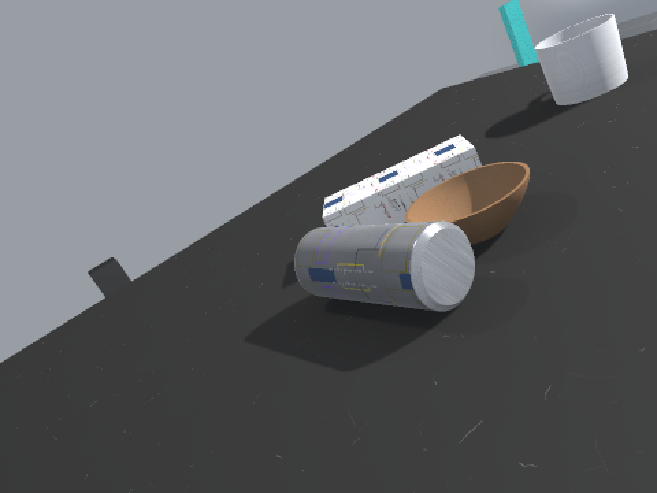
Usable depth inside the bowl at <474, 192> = 2.8 centimetres
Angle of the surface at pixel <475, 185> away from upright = 36°
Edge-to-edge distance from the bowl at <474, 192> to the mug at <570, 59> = 21.2 centimetres
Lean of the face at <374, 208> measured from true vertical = 0°
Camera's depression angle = 18°
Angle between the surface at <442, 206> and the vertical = 39°
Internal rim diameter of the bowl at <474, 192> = 9.0 centimetres
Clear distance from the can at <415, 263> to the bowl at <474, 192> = 1.2 centimetres
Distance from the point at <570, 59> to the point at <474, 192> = 22.9 centimetres
